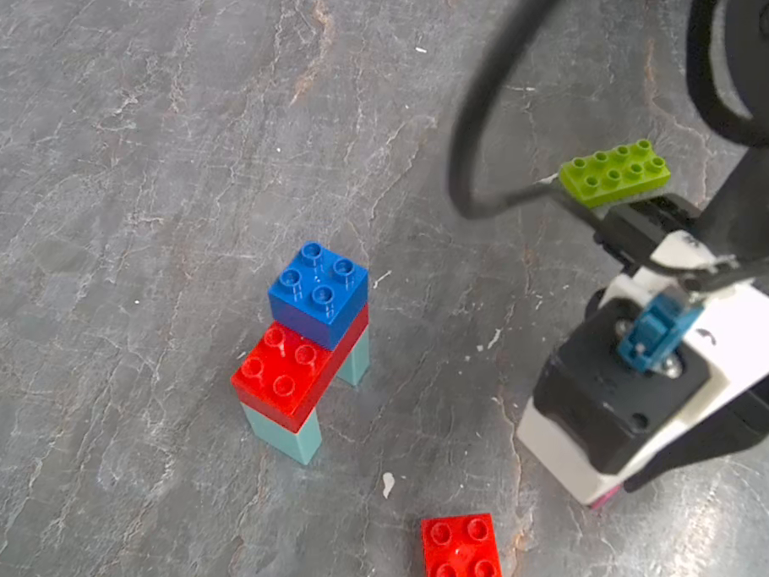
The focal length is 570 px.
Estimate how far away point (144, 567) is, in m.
0.26
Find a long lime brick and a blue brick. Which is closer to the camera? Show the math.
Long lime brick: pixel (617, 168), depth: about 36.6 cm
Blue brick: pixel (317, 291), depth: about 23.3 cm
Comparison: 23.3 < 36.6
Closer: blue brick
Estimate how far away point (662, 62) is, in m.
0.43
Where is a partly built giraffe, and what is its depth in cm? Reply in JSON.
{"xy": [300, 354], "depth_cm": 24.2}
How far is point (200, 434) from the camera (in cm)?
29.0
